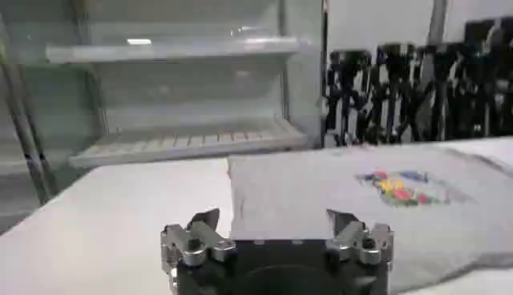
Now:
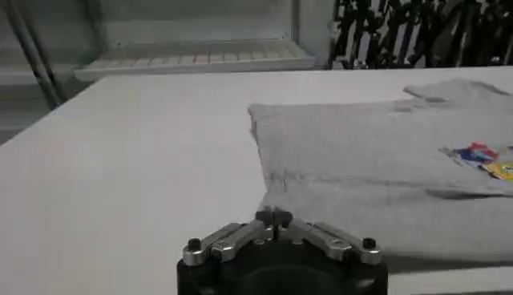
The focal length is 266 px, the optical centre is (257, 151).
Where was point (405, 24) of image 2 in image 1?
[387, 100]
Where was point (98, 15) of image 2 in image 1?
[99, 104]
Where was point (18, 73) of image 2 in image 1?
[14, 163]
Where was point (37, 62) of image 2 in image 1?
[32, 151]
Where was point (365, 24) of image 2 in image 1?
[351, 101]
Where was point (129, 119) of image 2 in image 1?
[116, 217]
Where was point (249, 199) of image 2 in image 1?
out of view
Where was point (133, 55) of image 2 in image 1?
[130, 139]
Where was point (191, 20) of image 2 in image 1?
[188, 104]
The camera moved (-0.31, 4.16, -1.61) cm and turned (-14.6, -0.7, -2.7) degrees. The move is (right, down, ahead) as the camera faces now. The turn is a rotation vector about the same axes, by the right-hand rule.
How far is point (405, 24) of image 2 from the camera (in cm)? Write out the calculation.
Same point in image 1: (387, 100)
Lens distortion: small
Without the rotation = (387, 100) rotated by (14.6, 0.7, 2.7) degrees = (406, 31)
Disparity in y = 31 - 24 = 7 px, too small to triangulate
Depth by eye ≈ 118.0 cm
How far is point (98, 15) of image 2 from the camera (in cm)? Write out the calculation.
Same point in image 1: (99, 104)
Lens distortion: small
Without the rotation = (99, 104) rotated by (14.6, 0.7, 2.7) degrees = (94, 22)
Disparity in y = 22 - 15 = 7 px, too small to triangulate
Depth by eye ≈ 117.9 cm
